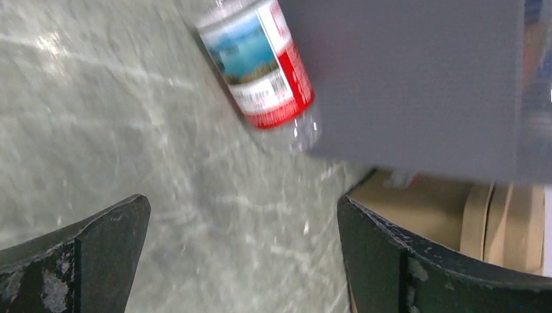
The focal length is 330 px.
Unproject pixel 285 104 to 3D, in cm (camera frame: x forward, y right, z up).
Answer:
(25.8, 0.7, 4.0)

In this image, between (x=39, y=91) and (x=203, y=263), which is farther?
(x=203, y=263)

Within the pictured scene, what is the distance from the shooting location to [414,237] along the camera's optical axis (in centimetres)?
10.1

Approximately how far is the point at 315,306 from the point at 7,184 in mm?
371

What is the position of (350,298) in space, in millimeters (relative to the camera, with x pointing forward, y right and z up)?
(510, 114, -217)

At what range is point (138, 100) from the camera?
0.219 m

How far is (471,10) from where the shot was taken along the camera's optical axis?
20.7 centimetres

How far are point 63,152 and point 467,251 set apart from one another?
0.363 m

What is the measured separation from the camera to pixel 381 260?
9.9 cm

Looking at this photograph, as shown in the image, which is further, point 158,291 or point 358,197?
point 358,197

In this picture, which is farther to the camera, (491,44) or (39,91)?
(491,44)

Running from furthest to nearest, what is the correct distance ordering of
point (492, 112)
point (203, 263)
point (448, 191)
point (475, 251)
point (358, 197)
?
point (358, 197) → point (448, 191) → point (475, 251) → point (203, 263) → point (492, 112)

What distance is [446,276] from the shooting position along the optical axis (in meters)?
0.067

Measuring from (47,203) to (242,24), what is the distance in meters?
0.161

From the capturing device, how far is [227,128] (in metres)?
0.288

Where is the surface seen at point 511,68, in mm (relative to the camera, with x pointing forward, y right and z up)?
(211, 144, 53)

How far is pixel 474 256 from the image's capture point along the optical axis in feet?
1.101

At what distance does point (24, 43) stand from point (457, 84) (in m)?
0.265

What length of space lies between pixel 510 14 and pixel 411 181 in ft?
0.913

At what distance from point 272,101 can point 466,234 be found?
9.61 inches

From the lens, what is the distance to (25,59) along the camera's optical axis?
0.546 ft

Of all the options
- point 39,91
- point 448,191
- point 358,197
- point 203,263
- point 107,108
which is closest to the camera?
point 39,91

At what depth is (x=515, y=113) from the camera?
0.739 ft
